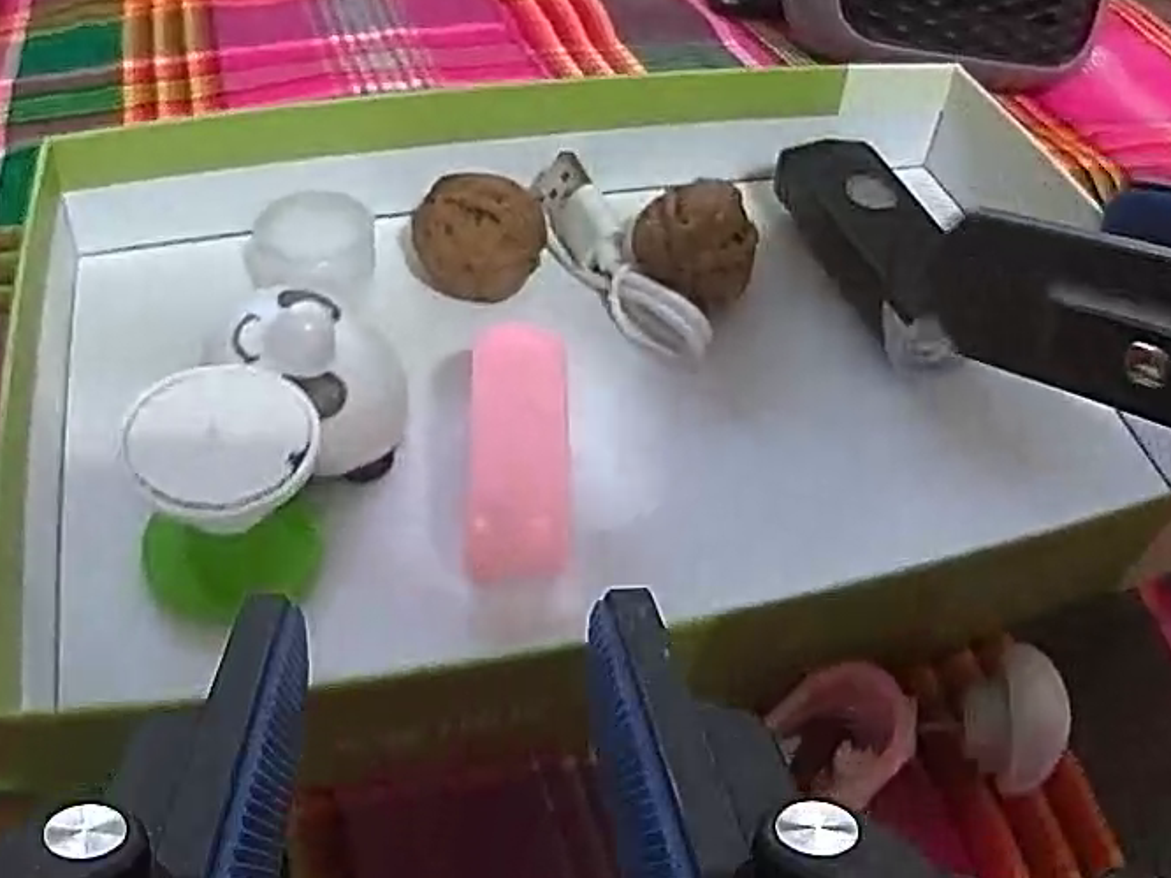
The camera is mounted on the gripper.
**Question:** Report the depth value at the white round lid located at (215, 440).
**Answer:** That's 17.1 centimeters.

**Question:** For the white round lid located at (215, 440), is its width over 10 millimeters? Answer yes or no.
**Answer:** yes

